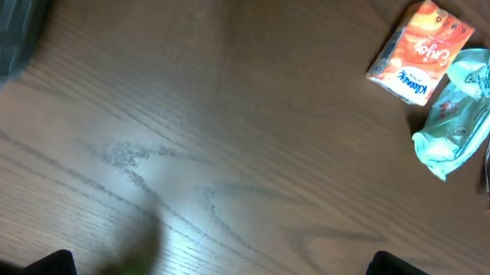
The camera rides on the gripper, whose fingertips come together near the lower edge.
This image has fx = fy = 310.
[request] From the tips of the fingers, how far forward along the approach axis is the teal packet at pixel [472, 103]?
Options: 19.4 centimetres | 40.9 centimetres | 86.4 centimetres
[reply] 19.4 centimetres
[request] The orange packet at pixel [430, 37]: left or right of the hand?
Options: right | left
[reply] right
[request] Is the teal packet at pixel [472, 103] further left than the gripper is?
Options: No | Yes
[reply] No
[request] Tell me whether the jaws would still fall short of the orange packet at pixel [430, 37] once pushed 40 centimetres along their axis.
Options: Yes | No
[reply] No
